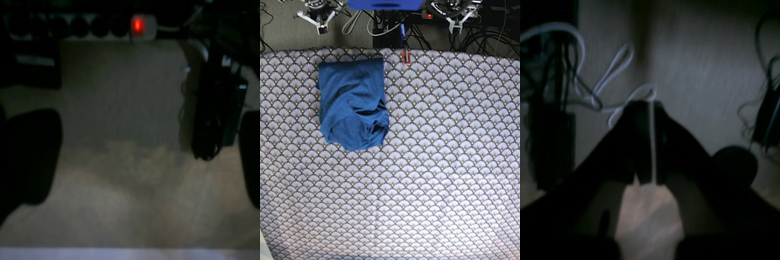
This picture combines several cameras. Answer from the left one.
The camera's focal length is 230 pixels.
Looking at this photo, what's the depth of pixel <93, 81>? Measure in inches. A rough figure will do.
approx. 25 in

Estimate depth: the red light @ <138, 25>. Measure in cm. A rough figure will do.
approx. 47 cm

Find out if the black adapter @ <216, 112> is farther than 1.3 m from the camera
no

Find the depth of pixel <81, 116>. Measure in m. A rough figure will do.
approx. 0.70 m

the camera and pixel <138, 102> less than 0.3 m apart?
no

